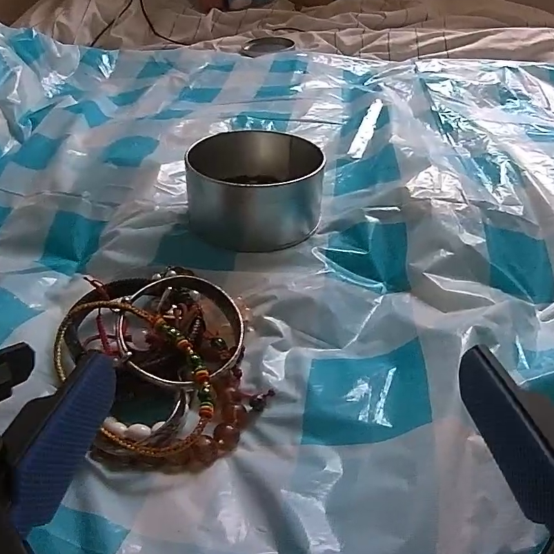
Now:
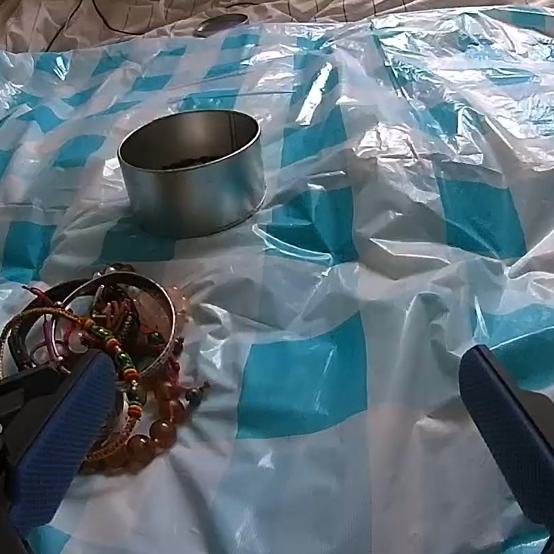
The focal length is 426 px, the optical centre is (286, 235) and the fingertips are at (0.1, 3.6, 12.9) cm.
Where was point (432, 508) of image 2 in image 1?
[479, 513]
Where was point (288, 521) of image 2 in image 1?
[358, 519]
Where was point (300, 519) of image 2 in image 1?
[369, 518]
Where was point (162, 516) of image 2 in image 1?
[229, 513]
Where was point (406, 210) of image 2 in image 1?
[455, 250]
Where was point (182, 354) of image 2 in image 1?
[243, 362]
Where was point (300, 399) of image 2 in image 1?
[364, 411]
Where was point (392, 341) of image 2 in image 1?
[452, 363]
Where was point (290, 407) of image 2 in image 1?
[354, 418]
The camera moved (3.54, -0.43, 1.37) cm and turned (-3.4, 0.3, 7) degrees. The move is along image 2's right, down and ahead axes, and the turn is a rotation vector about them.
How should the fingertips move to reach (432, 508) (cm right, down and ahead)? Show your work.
Same point in image 1: (479, 513)
Lens distortion: too large to triangulate
Estimated depth ≈ 10.9 cm
Right of the camera ≈ 4.6 cm
Down from the camera ≈ 8.7 cm
From the fingertips = (right, down, depth) - fingertips = (4.6, 8.7, 10.9) - (0.1, 3.6, 12.9) = (4.5, 5.1, -2.0) cm
Between the fingers? no
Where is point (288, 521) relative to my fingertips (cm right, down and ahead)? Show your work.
Same point in image 1: (358, 519)
Lens distortion: too large to triangulate
Estimated depth ≈ 11.3 cm
Right of the camera ≈ 0.1 cm
Down from the camera ≈ 9.0 cm
From the fingertips = (right, down, depth) - fingertips = (0.1, 9.0, 11.3) - (0.1, 3.6, 12.9) = (0.0, 5.4, -1.6) cm
Between the fingers? no
